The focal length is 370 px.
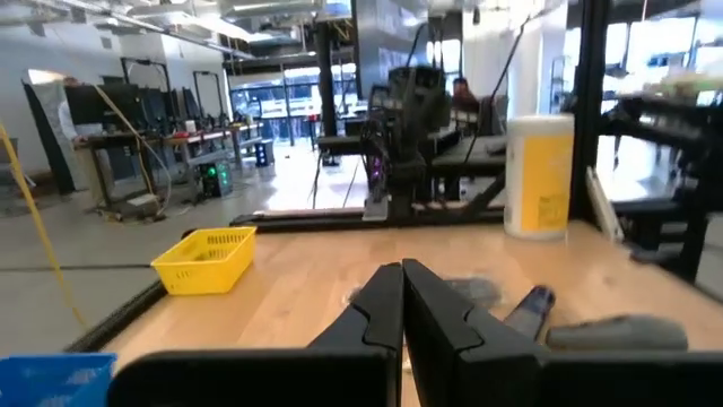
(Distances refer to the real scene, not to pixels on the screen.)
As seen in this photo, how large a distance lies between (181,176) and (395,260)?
14.478ft

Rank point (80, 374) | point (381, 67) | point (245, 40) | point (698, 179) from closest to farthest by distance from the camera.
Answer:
1. point (80, 374)
2. point (698, 179)
3. point (381, 67)
4. point (245, 40)

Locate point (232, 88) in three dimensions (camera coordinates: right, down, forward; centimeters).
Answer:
(-182.6, -164.2, 502.7)

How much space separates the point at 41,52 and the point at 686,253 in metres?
6.01

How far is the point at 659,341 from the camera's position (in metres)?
0.32

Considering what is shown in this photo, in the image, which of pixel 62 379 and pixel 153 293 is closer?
pixel 62 379

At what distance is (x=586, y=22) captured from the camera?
632 mm

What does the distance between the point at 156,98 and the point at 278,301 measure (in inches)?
176.16

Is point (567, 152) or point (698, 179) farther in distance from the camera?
point (698, 179)

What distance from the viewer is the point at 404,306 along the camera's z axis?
8.6 centimetres

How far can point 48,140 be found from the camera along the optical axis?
433.2 centimetres

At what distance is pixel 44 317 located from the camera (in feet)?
6.97

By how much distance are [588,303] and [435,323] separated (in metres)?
0.47

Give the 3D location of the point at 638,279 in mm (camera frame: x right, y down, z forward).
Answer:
(368, 96, 486)

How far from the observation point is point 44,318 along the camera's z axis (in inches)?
83.14

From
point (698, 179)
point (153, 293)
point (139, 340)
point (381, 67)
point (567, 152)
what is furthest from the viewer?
point (381, 67)

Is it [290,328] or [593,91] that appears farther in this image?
[593,91]

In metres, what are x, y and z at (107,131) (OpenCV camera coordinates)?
(-2.747, -0.815, 3.879)

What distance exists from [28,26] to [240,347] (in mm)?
5754

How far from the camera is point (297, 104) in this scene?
4.95 m

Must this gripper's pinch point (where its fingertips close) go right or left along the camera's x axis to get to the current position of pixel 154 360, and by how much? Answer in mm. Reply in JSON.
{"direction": "left", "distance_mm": 31}

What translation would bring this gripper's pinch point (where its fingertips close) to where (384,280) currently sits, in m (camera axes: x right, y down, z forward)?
(-0.005, -0.001, -0.020)

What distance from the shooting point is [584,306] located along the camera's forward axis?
17.30 inches

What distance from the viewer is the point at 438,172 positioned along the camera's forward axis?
1080mm

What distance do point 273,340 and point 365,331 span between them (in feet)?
1.30

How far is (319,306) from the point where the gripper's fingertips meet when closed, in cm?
40.1

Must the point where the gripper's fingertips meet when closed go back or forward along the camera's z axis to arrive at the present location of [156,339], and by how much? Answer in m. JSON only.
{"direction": "forward", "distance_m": 0.335}
